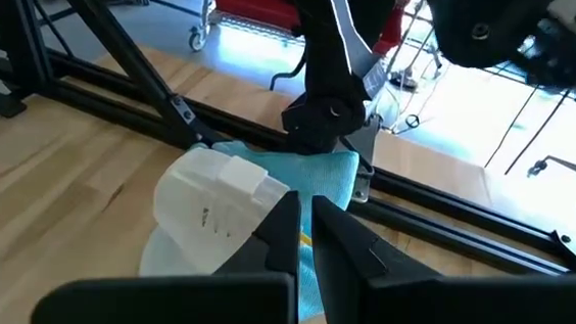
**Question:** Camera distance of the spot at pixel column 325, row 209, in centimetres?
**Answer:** 9.1 centimeters

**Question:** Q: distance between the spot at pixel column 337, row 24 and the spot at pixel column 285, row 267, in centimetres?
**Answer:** 26.4 centimeters

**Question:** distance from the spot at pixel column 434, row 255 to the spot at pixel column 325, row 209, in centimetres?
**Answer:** 33.8 centimeters

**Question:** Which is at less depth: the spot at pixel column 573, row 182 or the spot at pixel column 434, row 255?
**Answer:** the spot at pixel column 434, row 255

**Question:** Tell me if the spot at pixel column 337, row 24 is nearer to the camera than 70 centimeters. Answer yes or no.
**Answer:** yes

